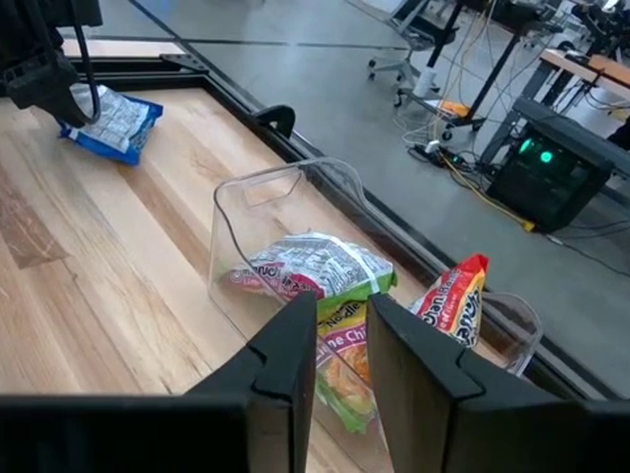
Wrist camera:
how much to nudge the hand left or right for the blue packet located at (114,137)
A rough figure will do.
22 cm to the left, approximately.
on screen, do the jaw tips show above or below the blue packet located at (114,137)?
The jaw tips appear below the blue packet located at (114,137) in the picture.
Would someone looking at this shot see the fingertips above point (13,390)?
Yes.
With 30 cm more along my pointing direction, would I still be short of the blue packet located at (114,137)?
Yes
